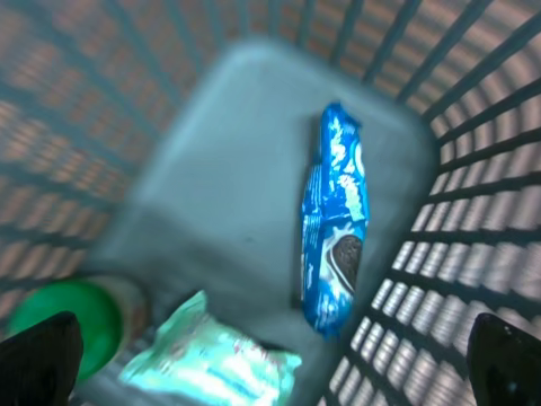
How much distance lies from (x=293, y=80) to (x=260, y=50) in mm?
43

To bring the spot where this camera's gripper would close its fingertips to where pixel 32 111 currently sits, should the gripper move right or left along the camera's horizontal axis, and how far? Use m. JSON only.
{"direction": "left", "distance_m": 0.125}

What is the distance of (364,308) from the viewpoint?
1.031 feet

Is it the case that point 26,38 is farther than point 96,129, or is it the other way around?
point 96,129

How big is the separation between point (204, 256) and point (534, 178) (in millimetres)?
249

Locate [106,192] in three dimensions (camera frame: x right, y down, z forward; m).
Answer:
(-0.131, -0.009, 0.293)

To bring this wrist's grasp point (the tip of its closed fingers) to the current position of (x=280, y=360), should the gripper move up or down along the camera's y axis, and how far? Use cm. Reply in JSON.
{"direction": "down", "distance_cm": 9.1}

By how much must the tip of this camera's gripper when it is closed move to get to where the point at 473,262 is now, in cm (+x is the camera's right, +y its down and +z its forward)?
(12.2, 0.1, 12.2)

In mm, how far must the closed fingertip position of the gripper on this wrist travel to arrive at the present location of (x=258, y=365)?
206

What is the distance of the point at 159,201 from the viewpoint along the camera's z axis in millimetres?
333

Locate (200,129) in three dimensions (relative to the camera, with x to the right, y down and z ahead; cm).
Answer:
(-6.6, -6.9, 34.4)

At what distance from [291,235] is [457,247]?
139mm

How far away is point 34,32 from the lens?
0.558ft

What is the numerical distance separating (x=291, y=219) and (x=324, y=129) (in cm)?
8.6

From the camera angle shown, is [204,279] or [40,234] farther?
[204,279]

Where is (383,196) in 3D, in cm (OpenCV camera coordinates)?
(10.6, -0.6, 34.2)

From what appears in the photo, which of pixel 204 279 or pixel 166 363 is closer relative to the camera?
pixel 166 363

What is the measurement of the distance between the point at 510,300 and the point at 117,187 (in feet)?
0.92

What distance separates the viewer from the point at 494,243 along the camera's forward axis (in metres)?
0.21

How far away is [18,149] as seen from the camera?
0.644ft

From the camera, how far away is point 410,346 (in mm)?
82

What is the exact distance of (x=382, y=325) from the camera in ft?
0.90

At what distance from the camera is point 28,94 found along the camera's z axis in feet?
0.61

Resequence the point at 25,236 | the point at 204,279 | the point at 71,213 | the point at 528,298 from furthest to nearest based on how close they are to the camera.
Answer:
the point at 204,279, the point at 71,213, the point at 25,236, the point at 528,298

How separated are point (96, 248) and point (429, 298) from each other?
0.878ft

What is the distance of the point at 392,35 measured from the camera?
27.4cm

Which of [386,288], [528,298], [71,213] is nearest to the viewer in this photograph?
[528,298]
